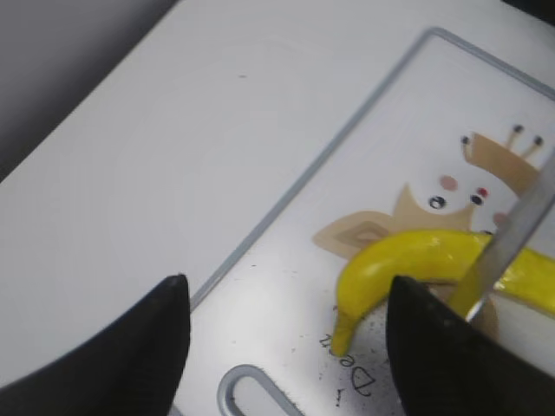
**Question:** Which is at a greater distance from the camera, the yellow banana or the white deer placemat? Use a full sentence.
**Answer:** Between the yellow banana and the white deer placemat, the one lying at greater depth is the white deer placemat.

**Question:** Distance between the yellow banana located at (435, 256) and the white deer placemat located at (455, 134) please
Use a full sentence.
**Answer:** distance from the yellow banana located at (435, 256) to the white deer placemat located at (455, 134) is roughly 10.9 cm

